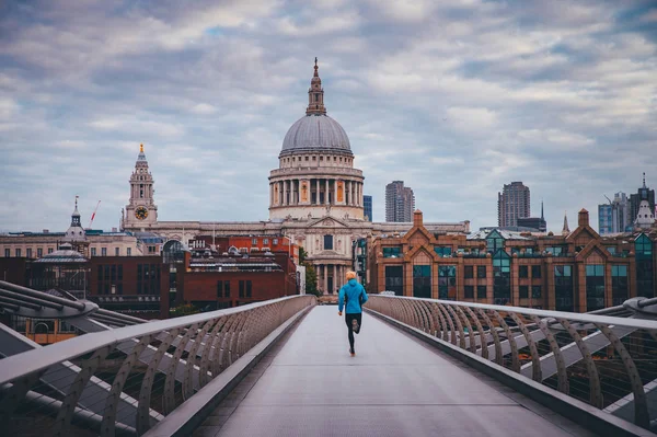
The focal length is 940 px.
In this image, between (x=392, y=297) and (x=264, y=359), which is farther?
(x=392, y=297)

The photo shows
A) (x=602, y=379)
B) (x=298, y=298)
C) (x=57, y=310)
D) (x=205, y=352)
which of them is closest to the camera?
(x=602, y=379)

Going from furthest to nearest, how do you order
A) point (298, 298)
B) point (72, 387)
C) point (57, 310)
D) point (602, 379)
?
point (298, 298)
point (57, 310)
point (602, 379)
point (72, 387)

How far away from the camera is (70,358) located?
6484 mm

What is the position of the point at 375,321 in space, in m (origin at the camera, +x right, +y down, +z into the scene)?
(1.95, 4.32, 39.34)

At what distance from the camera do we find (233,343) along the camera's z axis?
16953 mm

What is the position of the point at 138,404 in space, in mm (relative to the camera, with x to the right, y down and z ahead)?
(-1827, 1791, 9023)

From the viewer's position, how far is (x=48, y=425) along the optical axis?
6598mm

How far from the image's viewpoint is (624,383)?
9656mm

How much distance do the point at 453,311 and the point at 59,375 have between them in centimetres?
1330

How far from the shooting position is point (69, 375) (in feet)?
24.6

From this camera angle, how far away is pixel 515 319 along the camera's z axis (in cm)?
1321

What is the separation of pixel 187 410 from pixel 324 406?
2.12m

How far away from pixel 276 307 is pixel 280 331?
1.70 metres

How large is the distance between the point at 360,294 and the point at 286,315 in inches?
634

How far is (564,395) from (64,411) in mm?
6875

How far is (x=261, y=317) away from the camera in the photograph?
2222 centimetres

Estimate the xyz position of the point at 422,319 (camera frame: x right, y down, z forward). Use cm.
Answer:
(273, 294, 2736)

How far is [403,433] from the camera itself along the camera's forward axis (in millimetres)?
10219

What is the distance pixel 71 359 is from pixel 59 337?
6240cm

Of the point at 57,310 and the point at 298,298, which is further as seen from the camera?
the point at 298,298

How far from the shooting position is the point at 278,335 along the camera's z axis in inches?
988

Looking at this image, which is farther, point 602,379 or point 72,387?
point 602,379
